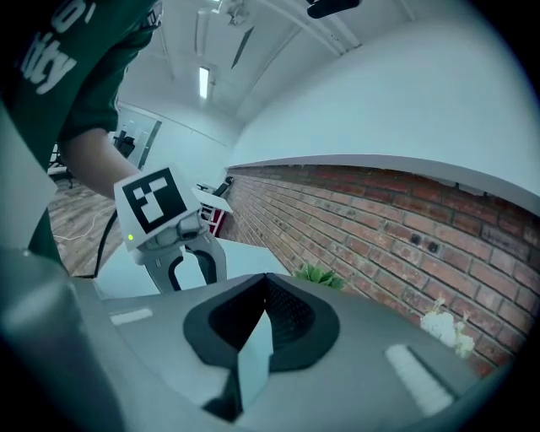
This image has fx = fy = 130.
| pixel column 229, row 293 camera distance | 7.5 cm |
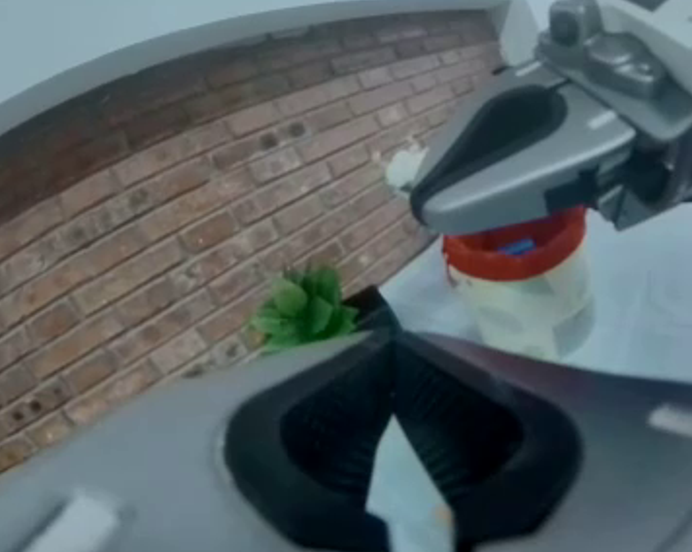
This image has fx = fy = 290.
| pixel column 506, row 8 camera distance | 79.6 cm |
